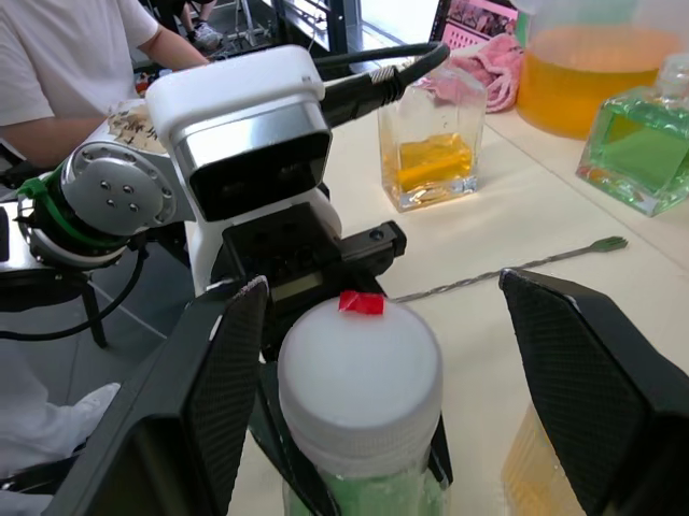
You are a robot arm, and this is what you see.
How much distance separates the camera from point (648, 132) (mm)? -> About 380 mm.
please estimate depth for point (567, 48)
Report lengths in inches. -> About 18.2 in.
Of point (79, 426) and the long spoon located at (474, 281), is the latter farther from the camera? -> No.
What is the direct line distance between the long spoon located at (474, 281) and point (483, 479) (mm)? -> About 161 mm.
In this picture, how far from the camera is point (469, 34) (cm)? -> About 96.8 cm.
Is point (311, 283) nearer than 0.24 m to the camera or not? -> Yes.
